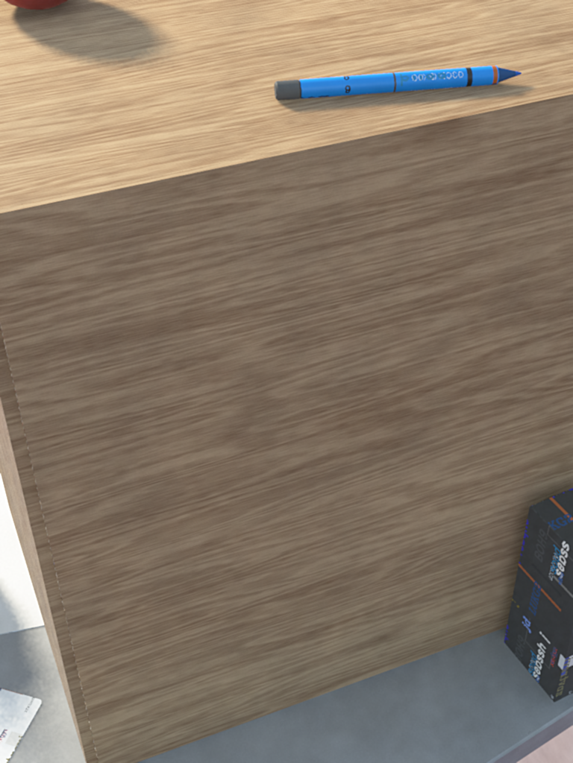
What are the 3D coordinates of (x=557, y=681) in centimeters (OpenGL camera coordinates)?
(20.9, -23.1, -83.8)

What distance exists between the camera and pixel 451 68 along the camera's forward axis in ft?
1.964

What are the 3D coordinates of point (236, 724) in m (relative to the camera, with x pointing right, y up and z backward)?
(-0.038, -0.265, -0.839)

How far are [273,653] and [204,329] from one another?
1.021 ft

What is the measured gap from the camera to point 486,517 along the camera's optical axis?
80.4 centimetres

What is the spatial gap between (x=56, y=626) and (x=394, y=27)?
0.432 metres

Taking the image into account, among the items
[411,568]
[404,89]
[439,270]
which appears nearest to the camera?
[404,89]

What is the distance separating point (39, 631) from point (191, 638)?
21.5cm

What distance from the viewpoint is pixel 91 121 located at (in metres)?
0.577

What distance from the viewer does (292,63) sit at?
0.631 m

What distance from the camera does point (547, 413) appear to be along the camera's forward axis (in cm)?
75.8

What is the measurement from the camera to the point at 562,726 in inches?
33.78

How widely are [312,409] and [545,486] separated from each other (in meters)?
0.237

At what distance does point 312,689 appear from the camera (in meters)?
0.851

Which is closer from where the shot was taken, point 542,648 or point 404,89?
point 404,89

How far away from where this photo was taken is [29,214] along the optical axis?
1.679 ft

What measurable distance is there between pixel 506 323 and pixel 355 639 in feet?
0.951

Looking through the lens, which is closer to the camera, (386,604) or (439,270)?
(439,270)

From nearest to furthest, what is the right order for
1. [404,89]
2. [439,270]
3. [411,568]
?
[404,89], [439,270], [411,568]

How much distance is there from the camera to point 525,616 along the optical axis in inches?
33.54

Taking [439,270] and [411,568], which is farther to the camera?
[411,568]

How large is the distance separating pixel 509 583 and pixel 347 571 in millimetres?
166

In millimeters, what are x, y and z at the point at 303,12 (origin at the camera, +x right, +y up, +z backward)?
(11, 234, -691)
